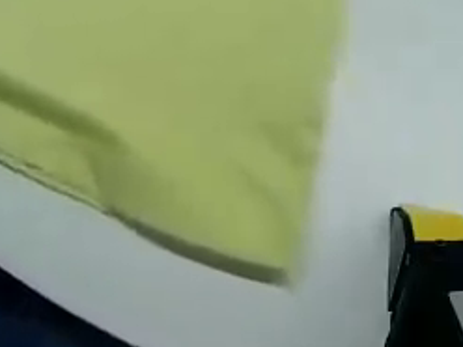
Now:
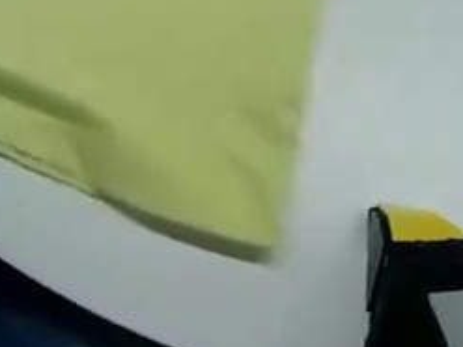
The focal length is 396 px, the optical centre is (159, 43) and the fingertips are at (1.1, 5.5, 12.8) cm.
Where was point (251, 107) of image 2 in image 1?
[267, 122]
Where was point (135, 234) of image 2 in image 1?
[150, 253]
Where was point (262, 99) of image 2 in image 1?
[278, 114]
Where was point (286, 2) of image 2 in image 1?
[305, 15]
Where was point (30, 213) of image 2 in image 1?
[42, 229]
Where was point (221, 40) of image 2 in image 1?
[237, 53]
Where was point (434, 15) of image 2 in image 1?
[452, 29]
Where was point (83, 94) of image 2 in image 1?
[91, 103]
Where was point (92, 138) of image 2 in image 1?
[106, 155]
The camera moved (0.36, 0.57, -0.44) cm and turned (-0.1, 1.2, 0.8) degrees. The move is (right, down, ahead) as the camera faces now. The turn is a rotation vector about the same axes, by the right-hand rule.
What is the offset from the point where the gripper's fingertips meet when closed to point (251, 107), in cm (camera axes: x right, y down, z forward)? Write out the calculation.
In image 1: (267, 122)
Lens distortion: too large to triangulate
Depth: about 14.7 cm
Right of the camera: about 3.5 cm
Down from the camera: about 2.5 cm
From the fingertips = (right, down, depth) - fingertips = (3.5, 2.5, 14.7) - (1.1, 5.5, 12.8) = (2.4, -3.0, 1.9) cm
Between the fingers? no
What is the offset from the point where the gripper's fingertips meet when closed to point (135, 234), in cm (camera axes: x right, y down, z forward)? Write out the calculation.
In image 1: (150, 253)
Lens distortion: too large to triangulate
Depth: about 13.5 cm
Right of the camera: about -0.9 cm
Down from the camera: about 7.1 cm
From the fingertips = (right, down, depth) - fingertips = (-0.9, 7.1, 13.5) - (1.1, 5.5, 12.8) = (-2.0, 1.6, 0.7) cm
Between the fingers? maybe
